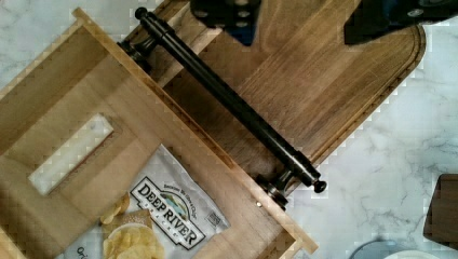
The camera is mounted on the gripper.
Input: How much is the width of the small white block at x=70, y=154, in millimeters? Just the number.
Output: 30
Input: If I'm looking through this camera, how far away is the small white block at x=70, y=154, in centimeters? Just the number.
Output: 39.6
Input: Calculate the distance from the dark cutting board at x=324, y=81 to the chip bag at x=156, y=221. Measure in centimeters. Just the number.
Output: 27.8
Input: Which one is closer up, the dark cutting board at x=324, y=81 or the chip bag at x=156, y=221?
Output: chip bag
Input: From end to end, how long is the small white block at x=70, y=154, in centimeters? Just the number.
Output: 11.3
